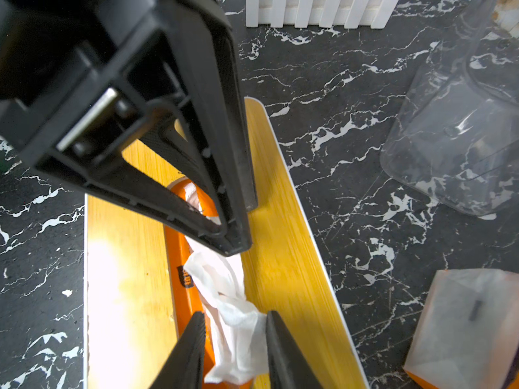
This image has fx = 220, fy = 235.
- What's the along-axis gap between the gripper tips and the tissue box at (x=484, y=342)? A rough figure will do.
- 2 centimetres
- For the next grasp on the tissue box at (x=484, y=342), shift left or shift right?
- right
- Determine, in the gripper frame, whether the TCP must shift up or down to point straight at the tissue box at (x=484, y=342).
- down
